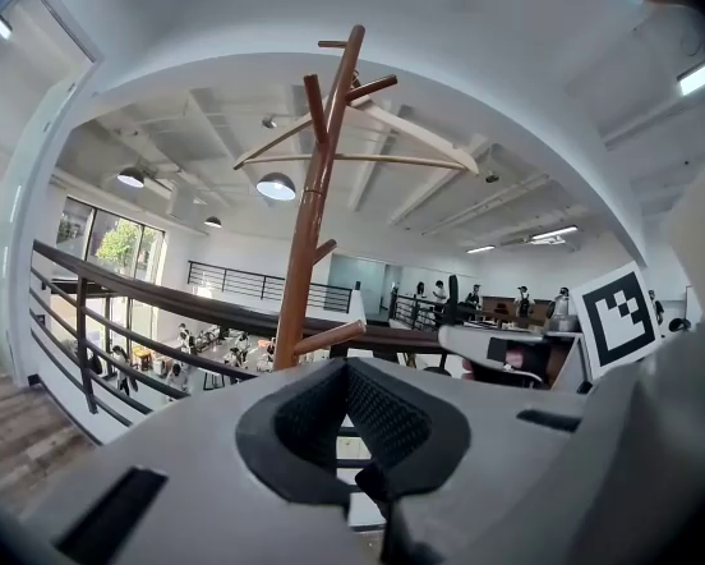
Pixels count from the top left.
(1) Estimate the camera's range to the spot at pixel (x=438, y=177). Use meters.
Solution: approximately 3.51 metres
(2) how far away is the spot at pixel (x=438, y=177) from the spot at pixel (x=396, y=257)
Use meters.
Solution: approximately 2.83 metres
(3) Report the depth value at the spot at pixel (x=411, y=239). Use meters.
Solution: approximately 6.00 metres
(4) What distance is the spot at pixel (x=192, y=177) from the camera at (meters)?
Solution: approximately 3.48 metres
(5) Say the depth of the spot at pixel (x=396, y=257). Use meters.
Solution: approximately 5.92 metres
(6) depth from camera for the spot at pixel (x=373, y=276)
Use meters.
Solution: approximately 6.14 metres
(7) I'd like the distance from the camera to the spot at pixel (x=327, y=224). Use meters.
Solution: approximately 5.66 metres
